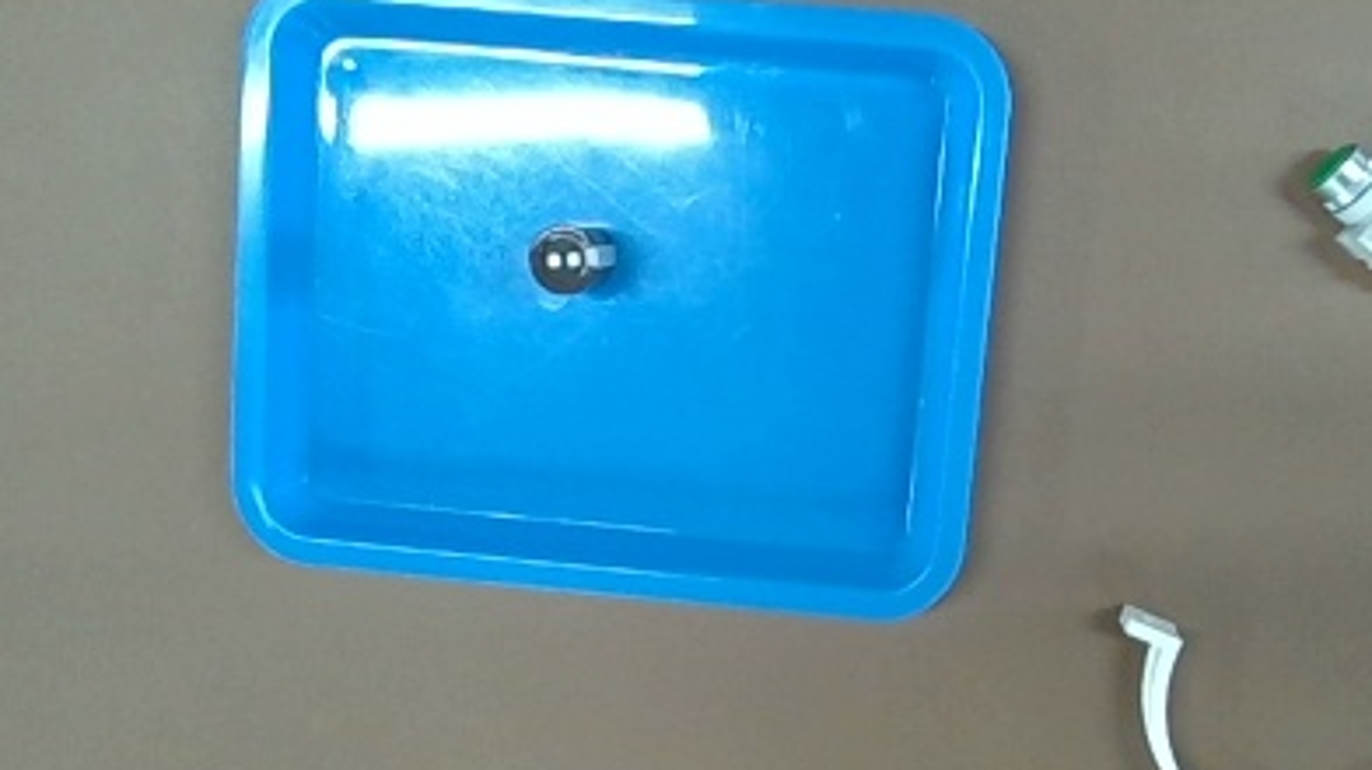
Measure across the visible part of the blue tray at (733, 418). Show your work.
True span ≈ 33.0 cm
Opposite edges: (241, 259), (984, 323)
Span in pixels = sqrt((984 - 241)^2 + (323 - 259)^2) = 746 px
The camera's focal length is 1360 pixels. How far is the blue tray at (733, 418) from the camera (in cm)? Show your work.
Depth = focal length * true span / span in pixels = 1360 * 33.0 / 746 = 60.2 cm
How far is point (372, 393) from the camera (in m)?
0.635
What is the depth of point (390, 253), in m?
0.625
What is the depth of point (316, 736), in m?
0.660
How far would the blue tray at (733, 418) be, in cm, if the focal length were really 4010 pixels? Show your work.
Depth = focal length * true span / span in pixels = 4010 * 33.0 / 746 = 177.4 cm
